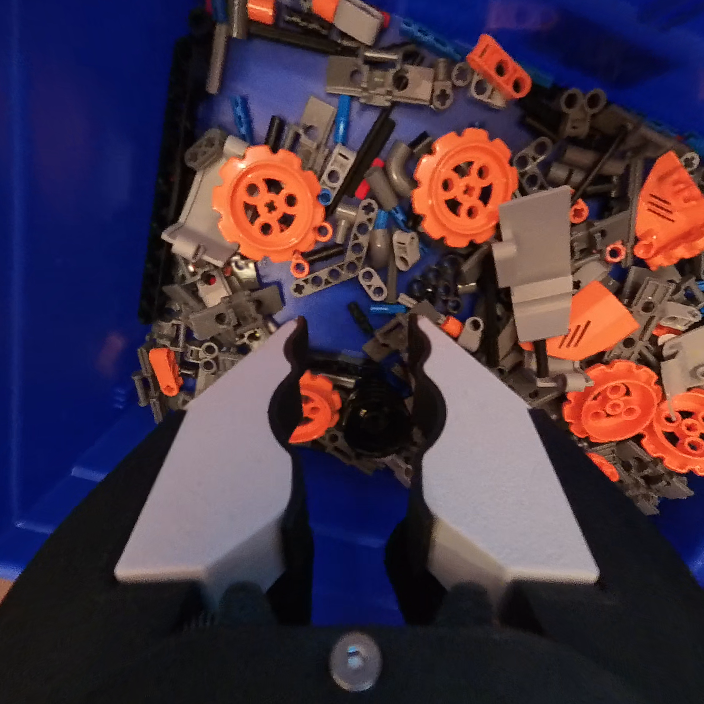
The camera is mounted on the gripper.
What is the distance between the grey panel at [532, 259] and the blue bin at [45, 243], measured point to point? Give it in mm. No need to be exact. Number only. 161
What is the depth value of the orange toothed wheel at [316, 407]? Give it in mm. No need to be exact. Number only. 196
Which lies at a shorter distance from the camera: the blue bin at [45, 243] or the spot at pixel [678, 457]? blue bin at [45, 243]
What's the depth of the spot at pixel [209, 352] in this frame? Give it in mm. No need to be exact. Number only. 195
I want to know how far the spot at pixel [378, 179] is from the spot at pixel [55, 216]. Give it in mm. No need to be exact. Number only. 105
